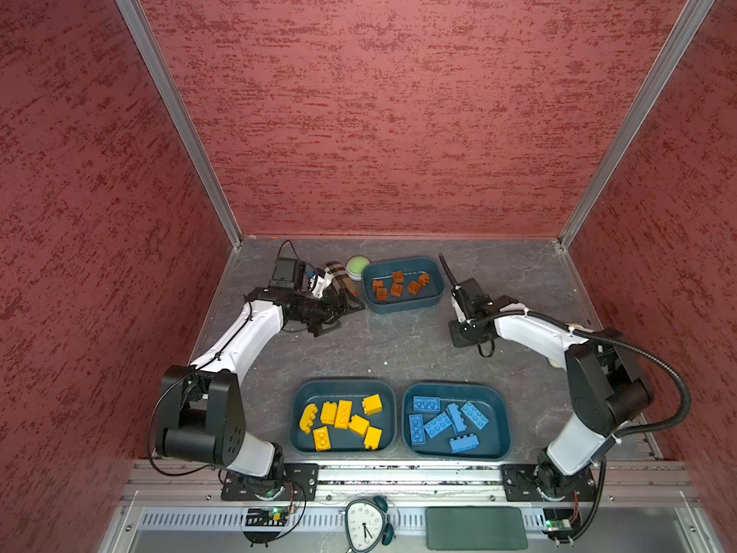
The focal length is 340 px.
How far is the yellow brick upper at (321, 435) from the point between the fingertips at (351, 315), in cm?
28.7
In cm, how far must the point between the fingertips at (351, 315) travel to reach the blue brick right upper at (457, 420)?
35.6
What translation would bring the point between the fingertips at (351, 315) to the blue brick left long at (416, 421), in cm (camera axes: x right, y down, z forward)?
16.2, 26.0, -1.4
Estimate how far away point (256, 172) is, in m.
1.077
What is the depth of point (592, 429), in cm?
50.0
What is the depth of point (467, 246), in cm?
123.6
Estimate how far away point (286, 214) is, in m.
1.212
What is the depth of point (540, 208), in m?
1.190
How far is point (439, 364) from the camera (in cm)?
93.9
